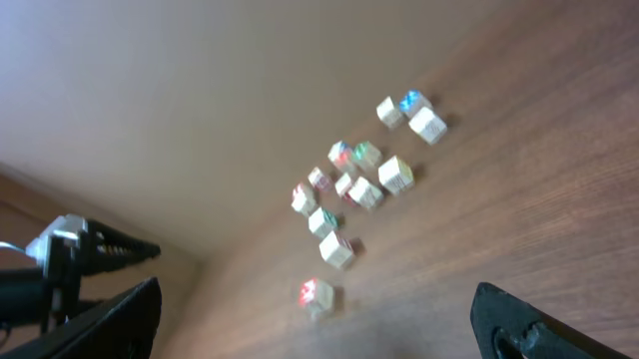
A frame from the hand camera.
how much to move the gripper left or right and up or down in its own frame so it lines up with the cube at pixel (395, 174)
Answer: right: 0.09m; down: 0.09m
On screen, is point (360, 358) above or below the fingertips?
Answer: below
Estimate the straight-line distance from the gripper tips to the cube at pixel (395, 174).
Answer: 0.32m
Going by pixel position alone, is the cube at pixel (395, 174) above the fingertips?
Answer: yes
